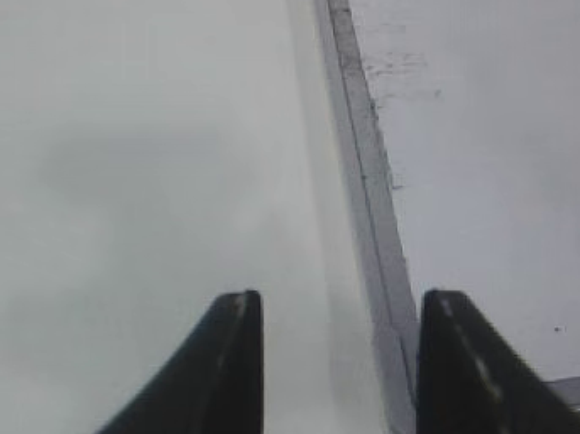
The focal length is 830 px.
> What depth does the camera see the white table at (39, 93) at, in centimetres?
41.8cm
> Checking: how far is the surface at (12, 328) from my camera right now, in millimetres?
349mm
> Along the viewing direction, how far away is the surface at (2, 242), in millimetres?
372mm
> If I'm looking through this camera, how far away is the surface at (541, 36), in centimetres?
39.3cm
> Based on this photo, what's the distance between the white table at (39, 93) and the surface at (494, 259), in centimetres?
23.7cm
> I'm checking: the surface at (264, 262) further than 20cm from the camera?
yep
